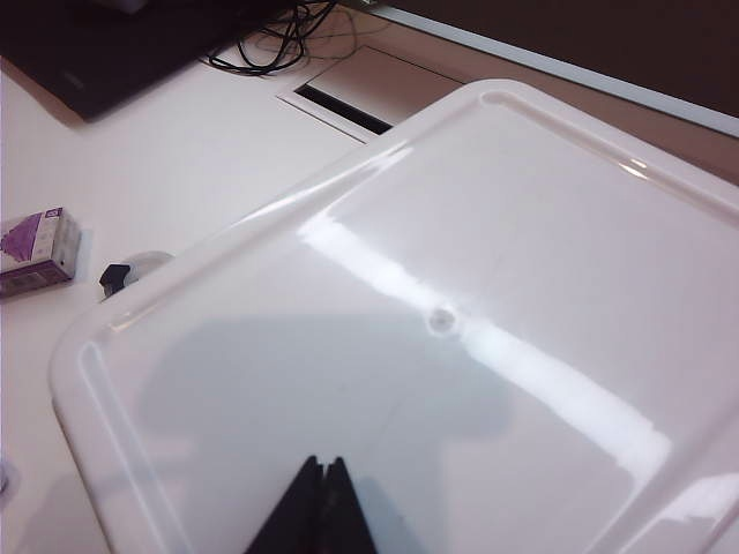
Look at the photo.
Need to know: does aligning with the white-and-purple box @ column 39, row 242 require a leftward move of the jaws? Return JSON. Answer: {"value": true}
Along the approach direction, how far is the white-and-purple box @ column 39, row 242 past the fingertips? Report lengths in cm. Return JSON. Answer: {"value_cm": 25.4}
